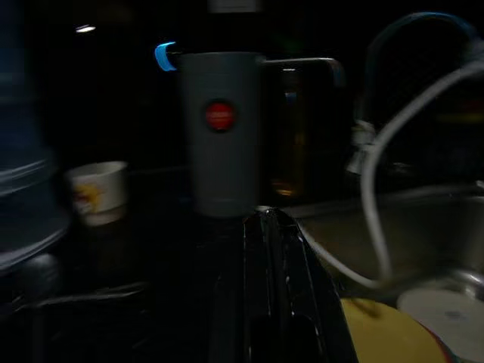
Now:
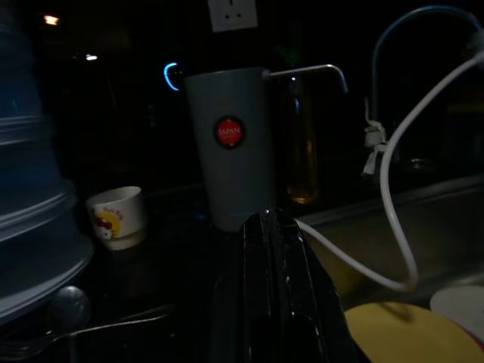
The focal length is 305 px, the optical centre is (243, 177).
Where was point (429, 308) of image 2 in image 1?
[395, 307]
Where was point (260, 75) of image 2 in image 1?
[254, 61]
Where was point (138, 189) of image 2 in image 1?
[123, 164]
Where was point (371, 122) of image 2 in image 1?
[359, 122]
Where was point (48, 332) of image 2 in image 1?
[17, 298]
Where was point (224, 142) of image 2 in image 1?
[214, 126]
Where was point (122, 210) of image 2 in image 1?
[104, 185]
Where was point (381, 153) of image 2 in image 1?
[368, 153]
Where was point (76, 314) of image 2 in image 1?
[46, 284]
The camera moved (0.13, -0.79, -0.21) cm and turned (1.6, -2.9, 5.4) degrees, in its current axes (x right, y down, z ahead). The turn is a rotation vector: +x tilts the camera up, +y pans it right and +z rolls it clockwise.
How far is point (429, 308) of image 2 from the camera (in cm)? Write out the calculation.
In image 1: (395, 307)
Lens distortion: small
Corrected for the turn = (395, 307) rotated by (-1.6, 2.9, -5.4) degrees = (429, 305)
Parallax in y = 305 - 308 = -3 px, too small to triangulate
Depth: about 53.6 cm
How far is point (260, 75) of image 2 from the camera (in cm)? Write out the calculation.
In image 1: (254, 61)
Lens distortion: small
Corrected for the turn = (254, 61) rotated by (-1.6, 2.9, -5.4) degrees = (259, 69)
Parallax in y = 69 - 75 = -6 px, too small to triangulate
Depth: about 42.5 cm
